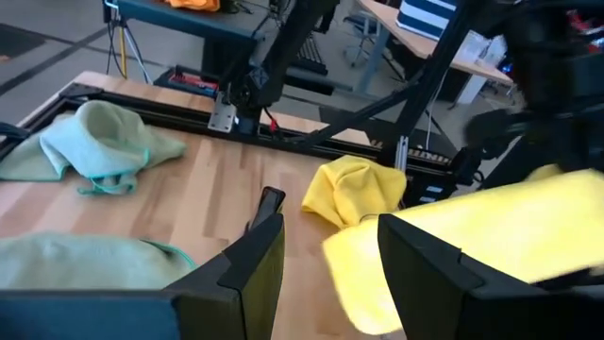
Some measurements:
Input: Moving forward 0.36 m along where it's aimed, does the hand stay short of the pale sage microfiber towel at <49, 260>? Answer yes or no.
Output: No
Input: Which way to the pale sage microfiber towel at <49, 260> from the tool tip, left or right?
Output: Left, I think.
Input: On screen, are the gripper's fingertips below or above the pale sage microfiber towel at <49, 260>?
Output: The gripper's fingertips appear above the pale sage microfiber towel at <49, 260> in the image.
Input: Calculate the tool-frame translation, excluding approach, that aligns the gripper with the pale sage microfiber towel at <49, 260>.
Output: It's 0.303 m left and 0.156 m down.
